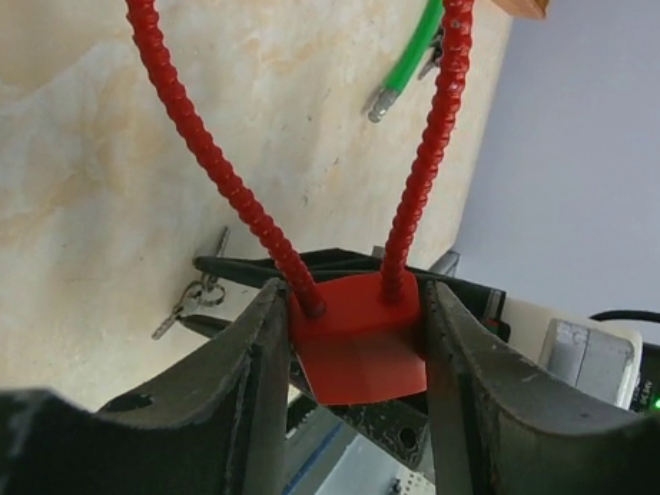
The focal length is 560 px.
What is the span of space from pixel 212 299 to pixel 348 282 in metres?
0.148

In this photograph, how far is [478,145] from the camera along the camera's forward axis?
0.838 m

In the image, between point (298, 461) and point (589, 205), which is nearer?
point (298, 461)

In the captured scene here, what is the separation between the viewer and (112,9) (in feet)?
0.555

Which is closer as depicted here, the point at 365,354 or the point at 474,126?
the point at 365,354

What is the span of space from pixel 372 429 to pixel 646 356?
12.2 centimetres

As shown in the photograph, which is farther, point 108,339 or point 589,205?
point 589,205

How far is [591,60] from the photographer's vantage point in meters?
0.806

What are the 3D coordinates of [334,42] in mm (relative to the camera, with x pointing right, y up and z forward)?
(3, 114, 306)

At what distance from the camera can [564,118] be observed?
84.0 cm

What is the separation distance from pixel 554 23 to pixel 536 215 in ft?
0.977

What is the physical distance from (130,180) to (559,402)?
6.65 inches

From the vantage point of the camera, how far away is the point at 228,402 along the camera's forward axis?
0.256 ft

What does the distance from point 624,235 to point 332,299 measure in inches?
33.14

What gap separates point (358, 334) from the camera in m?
0.130

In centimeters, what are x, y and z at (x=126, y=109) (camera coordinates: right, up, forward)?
(-6.8, 4.6, 18.8)

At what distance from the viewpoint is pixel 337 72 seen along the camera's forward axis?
0.322 m

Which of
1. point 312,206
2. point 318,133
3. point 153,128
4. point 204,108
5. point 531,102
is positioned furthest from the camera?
point 531,102

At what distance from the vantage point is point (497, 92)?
871mm

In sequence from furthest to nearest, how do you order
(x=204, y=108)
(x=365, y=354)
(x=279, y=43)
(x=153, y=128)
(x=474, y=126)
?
(x=474, y=126) → (x=279, y=43) → (x=204, y=108) → (x=153, y=128) → (x=365, y=354)

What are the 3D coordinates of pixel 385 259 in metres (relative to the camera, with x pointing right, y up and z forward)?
(0.013, -0.003, 0.130)

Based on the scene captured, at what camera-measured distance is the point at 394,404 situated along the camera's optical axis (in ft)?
0.706

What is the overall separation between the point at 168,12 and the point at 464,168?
0.652 m
